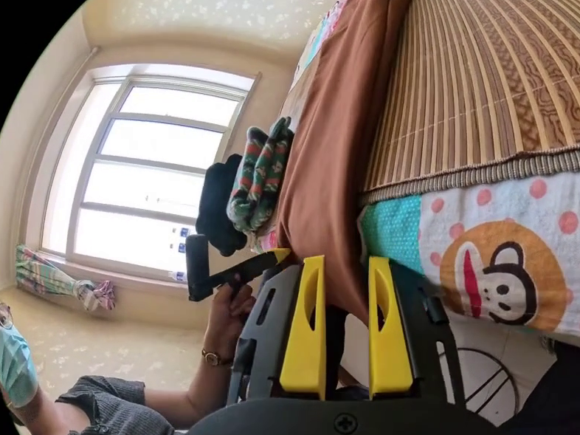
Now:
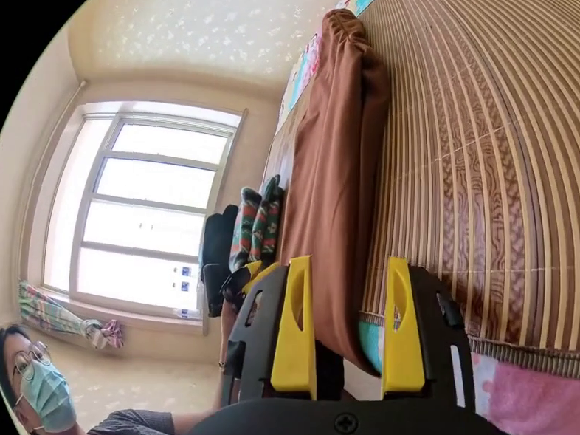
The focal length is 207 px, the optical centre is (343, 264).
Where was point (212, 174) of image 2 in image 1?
[219, 136]
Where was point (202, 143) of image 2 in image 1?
[212, 106]
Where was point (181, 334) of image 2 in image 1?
[175, 298]
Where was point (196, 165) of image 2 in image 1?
[204, 127]
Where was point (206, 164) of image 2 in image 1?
[214, 126]
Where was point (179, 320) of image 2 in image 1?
[174, 283]
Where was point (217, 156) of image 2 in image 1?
[226, 118]
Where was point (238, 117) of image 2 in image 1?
[251, 81]
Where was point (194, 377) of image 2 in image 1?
[184, 342]
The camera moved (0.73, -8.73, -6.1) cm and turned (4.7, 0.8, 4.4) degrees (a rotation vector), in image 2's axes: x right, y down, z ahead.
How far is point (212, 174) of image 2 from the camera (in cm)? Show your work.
Same point in image 1: (219, 136)
Lens distortion: too large to triangulate
Depth by eye: about 141.0 cm
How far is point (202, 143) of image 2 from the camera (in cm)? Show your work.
Same point in image 1: (212, 106)
Lens distortion: too large to triangulate
Depth by eye: about 136.3 cm
